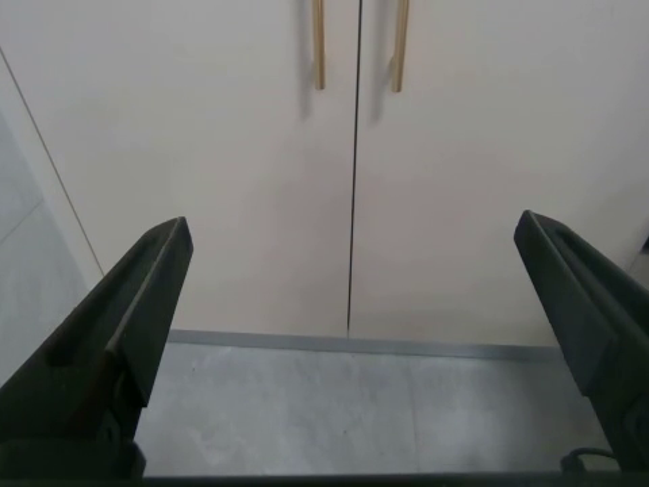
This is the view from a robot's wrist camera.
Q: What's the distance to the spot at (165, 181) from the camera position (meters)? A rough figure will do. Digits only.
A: 0.58
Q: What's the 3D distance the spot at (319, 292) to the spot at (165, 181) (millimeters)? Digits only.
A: 287
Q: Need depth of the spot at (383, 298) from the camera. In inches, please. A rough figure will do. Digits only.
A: 27
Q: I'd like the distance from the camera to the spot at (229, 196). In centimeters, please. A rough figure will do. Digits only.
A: 59
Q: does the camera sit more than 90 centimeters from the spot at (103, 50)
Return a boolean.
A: False
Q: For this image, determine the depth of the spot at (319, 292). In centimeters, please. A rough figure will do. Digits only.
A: 70
